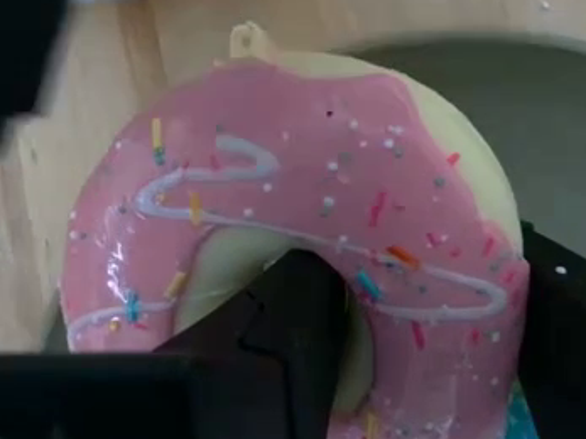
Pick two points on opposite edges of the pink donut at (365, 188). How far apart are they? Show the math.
Actual span ≈ 7.0 cm
Edge pixels: (101, 160), (525, 322)
Span in the image = √((525 − 101)² + (322 − 160)²) = 454 px
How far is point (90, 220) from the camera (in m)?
0.086
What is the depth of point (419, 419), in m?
0.082
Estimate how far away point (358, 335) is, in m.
0.085
